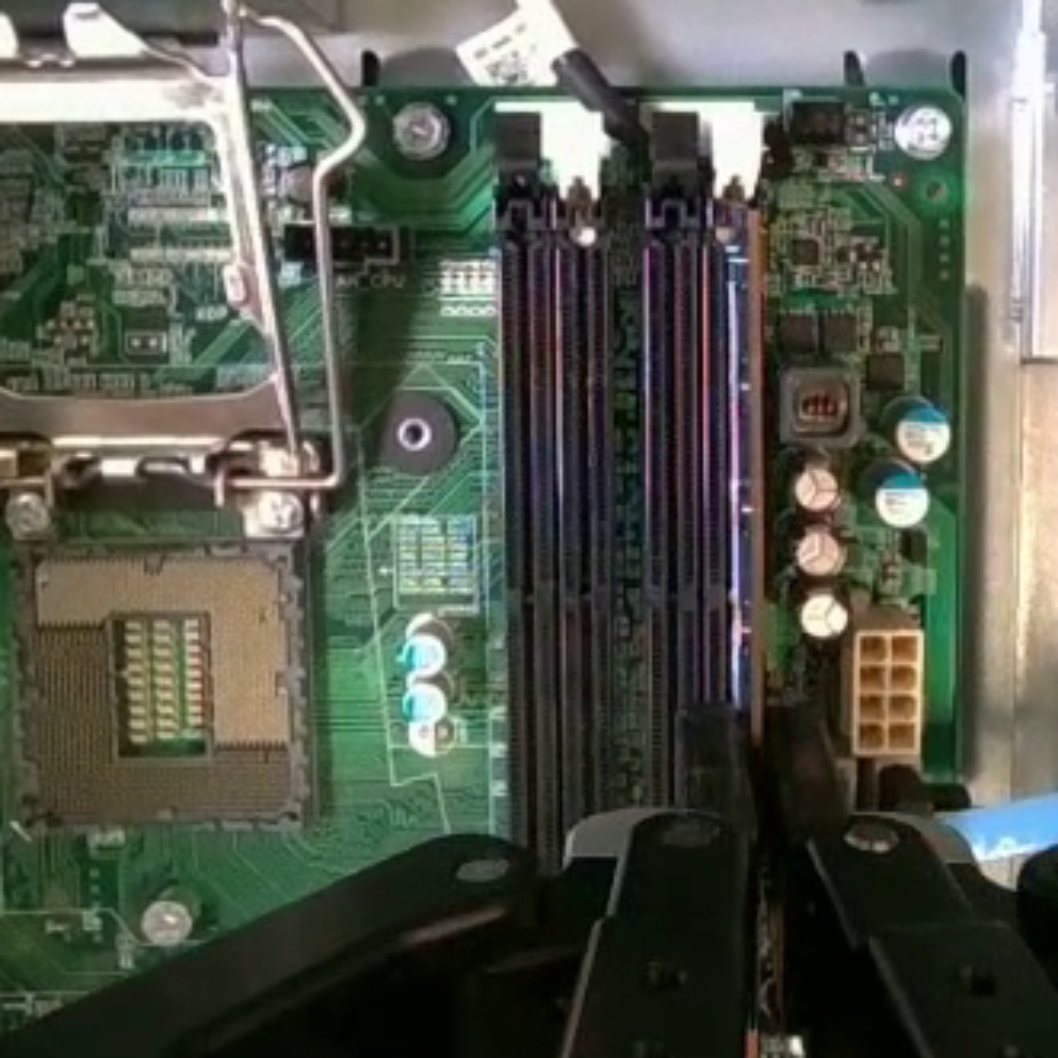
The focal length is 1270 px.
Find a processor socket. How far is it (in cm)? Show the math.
Pixel: (158, 676)
Endpoints: (19, 688), (304, 681)
Size in pixels = √((304 - 19)² + (688 - 681)²) = 285 px
Real size ≈ 4.1 cm
Depth = focal length · real size / size in pixels = 1270 · 4.1 / 285 = 18.3 cm
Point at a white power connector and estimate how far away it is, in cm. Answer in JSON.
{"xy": [886, 692], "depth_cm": 17.8}
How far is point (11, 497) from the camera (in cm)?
18.1
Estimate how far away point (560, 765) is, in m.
0.183
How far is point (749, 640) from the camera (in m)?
0.178
